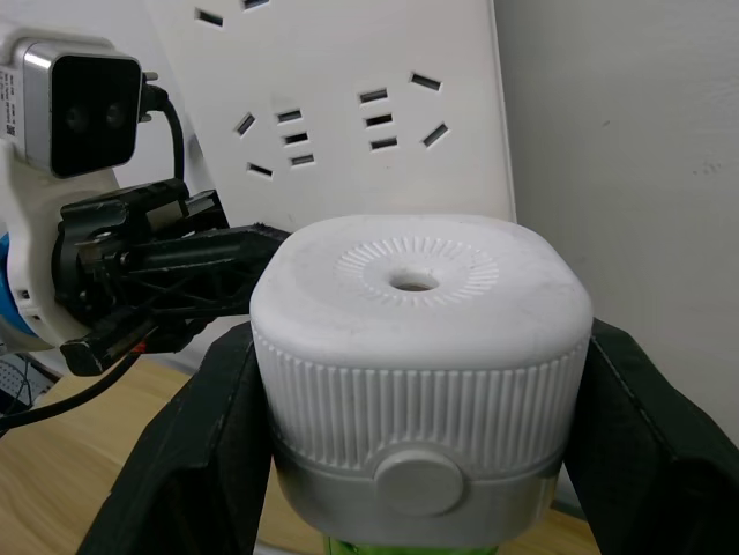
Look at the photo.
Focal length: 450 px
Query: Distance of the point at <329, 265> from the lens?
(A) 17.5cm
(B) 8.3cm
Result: (B)
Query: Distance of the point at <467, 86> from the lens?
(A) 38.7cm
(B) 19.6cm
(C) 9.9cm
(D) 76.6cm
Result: (C)
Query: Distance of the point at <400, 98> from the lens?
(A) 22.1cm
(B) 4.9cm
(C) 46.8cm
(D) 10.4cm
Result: (D)
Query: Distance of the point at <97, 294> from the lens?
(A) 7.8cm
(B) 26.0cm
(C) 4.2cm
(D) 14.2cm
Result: (D)
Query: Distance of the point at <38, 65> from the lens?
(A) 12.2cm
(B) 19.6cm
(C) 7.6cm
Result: (A)
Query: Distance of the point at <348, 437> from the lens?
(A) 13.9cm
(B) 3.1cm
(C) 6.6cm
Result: (C)
